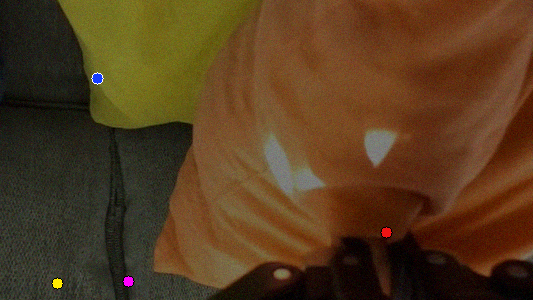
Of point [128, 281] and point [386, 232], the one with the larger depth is point [128, 281].
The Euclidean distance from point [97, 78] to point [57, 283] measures 7 in.
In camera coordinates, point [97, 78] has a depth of 18 in.
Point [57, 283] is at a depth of 17 in.
